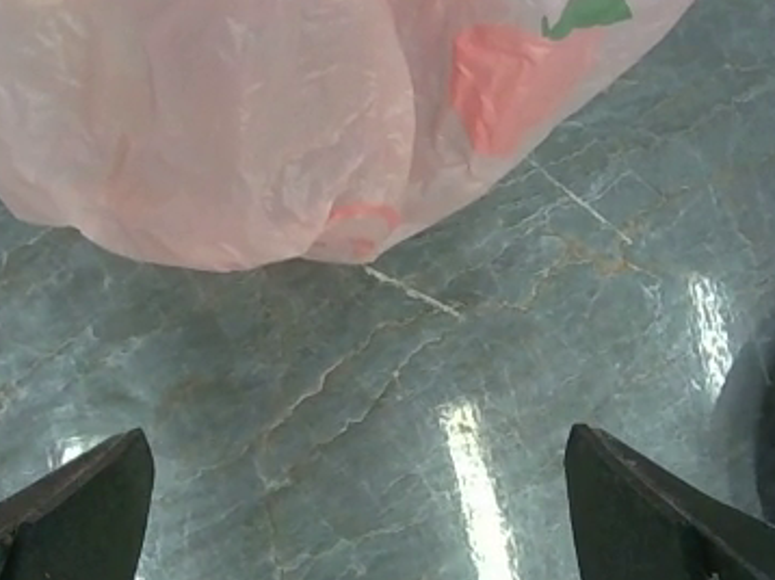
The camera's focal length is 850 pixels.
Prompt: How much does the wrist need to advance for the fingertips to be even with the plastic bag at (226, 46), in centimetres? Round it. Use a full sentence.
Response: Along the tool axis, the plastic bag at (226, 46) sits beyond the tool tip by 13 centimetres.

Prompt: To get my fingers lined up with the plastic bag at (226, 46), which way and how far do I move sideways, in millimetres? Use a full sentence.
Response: The left/right displacement of the plastic bag at (226, 46) relative to the tool tip is 36 millimetres left.

